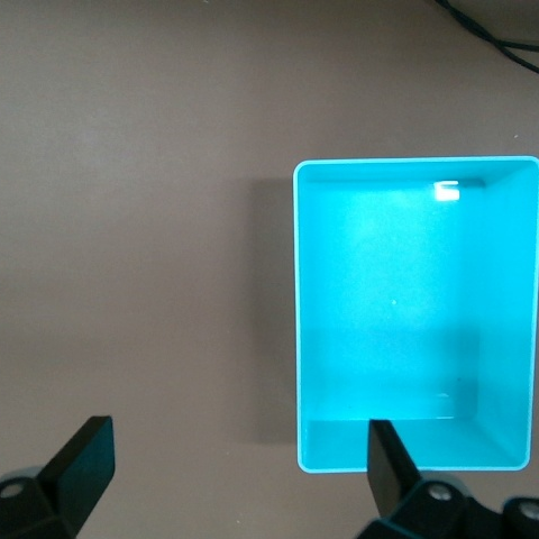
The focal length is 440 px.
> What distance separates the turquoise bin at pixel (419, 249) from the camera? A rough figure will do.
52 centimetres
> What's the horizontal offset of the turquoise bin at pixel (419, 249) from the tool tip in this view? A rough figure will do.
right by 19 centimetres
